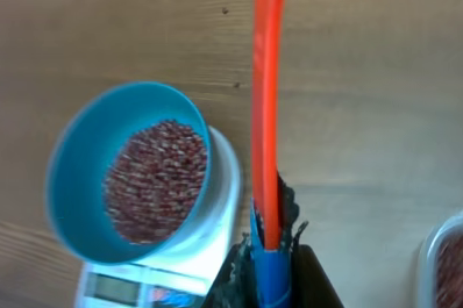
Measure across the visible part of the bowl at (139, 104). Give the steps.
True size ~ 16.7 cm
Opposite edges: (129, 84), (129, 262)
Apparent size = 262 - 84 = 178 px
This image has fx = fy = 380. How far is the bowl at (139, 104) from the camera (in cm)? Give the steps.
Depth = focal length * true size / apparent size = 380 * 16.7 / 178 = 35.7 cm
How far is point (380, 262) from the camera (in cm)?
35.5
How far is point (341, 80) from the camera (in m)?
0.431
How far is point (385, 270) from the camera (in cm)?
35.2
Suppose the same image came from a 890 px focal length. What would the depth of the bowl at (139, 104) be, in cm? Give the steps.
Depth = focal length * true size / apparent size = 890 * 16.7 / 178 = 83.5 cm
